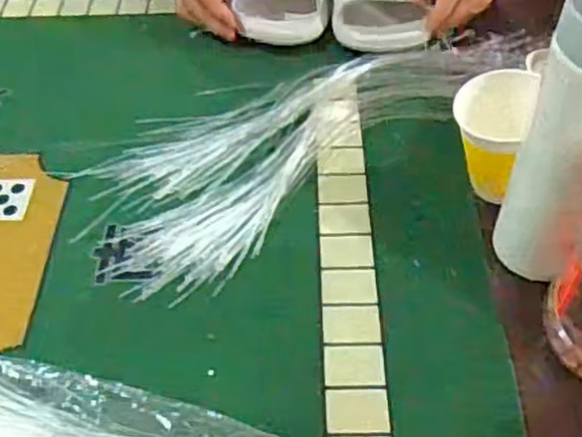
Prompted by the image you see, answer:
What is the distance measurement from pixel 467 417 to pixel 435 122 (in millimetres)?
258

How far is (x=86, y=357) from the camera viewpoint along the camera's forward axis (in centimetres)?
46.4

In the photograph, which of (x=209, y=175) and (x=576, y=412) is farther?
(x=209, y=175)

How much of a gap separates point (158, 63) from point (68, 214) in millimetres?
194

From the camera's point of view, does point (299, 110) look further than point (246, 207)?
Yes

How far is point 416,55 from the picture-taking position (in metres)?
0.65

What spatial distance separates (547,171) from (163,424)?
11.03 inches

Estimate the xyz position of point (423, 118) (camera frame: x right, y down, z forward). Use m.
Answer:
(0.114, -0.086, 0.599)

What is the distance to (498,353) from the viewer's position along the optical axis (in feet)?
1.51

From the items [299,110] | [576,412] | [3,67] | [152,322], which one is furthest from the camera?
[3,67]

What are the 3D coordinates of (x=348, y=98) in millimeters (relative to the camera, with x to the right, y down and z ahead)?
(51, -106, 612)

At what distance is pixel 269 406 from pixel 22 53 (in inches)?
17.39

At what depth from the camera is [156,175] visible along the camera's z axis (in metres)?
0.56

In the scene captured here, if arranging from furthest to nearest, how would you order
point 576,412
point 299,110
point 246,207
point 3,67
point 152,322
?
point 3,67, point 299,110, point 246,207, point 152,322, point 576,412

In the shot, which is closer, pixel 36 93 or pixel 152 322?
pixel 152 322

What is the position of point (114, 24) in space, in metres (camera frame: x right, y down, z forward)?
(-0.180, -0.199, 0.709)

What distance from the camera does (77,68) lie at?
66.3 centimetres

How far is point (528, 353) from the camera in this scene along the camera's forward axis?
45.8cm

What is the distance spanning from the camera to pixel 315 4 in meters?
0.66

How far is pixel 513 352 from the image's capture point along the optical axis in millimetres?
460

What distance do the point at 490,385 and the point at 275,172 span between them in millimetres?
228

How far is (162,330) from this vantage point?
0.47 m

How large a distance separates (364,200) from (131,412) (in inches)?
9.33
